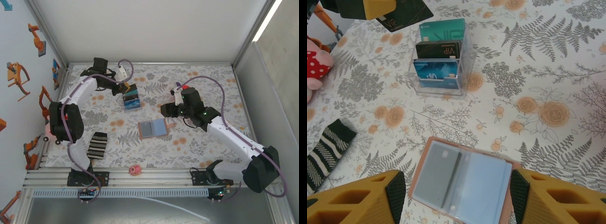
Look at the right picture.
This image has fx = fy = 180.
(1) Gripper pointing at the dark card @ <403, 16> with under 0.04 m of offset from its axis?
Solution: Nope
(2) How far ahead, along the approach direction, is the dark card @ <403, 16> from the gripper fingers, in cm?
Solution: Approximately 20.9 cm
